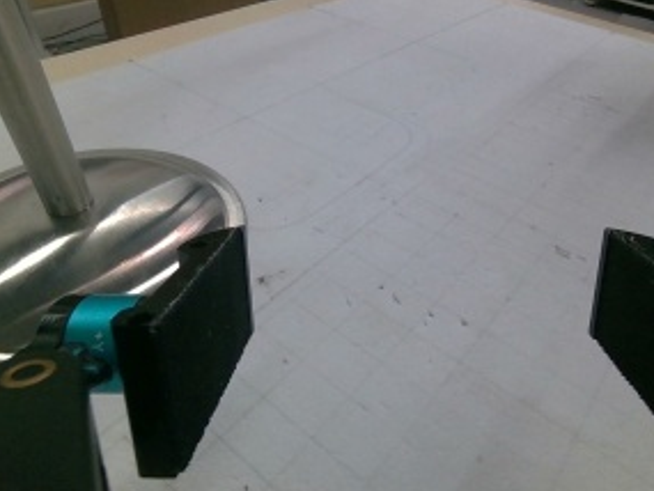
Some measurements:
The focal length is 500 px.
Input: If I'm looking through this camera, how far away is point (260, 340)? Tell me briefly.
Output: Estimated at 19.8cm.
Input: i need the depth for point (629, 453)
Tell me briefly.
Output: The camera is 16.4cm from point (629, 453).
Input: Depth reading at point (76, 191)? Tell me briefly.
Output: Around 22.0cm.
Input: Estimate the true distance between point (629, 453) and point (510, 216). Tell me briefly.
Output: roughly 12.9cm
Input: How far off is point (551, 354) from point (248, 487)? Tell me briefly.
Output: It comes to 12.4cm.
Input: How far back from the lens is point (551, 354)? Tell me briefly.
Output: 19.4cm or so.
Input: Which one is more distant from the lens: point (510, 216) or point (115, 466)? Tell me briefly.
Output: I'd go with point (510, 216).
